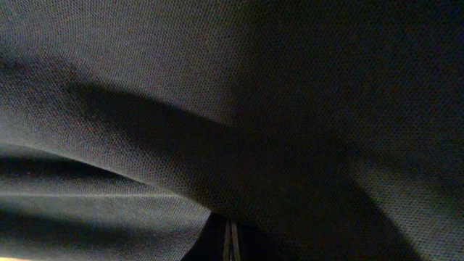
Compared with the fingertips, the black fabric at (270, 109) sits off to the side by 1.3 centimeters to the right.
